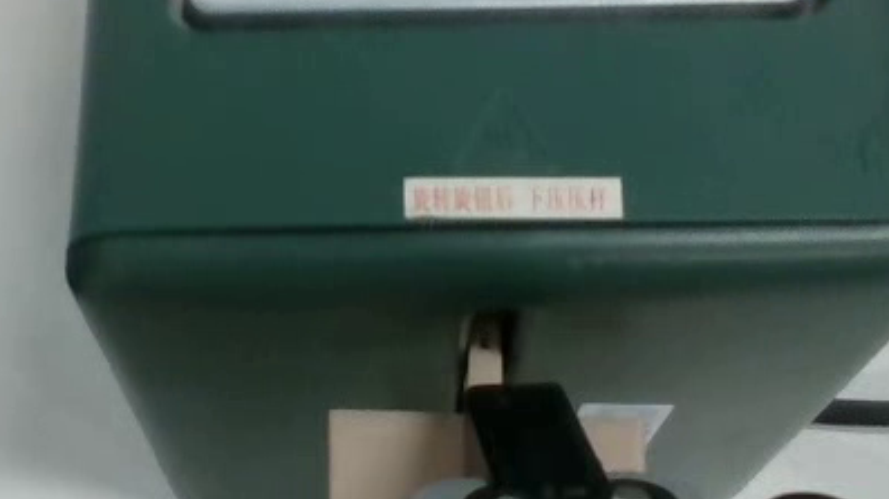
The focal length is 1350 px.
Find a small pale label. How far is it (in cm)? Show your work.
Location: (516, 198)
Opposite edges: (404, 199), (621, 199)
Span in the image = 621 - 404 = 217 px
Physical span ~ 3.0 cm
Depth = focal length * physical span / span in the image = 1350 * 3.0 / 217 = 18.7 cm
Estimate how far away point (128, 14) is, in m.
0.203
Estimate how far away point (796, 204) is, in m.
0.187
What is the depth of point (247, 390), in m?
0.231
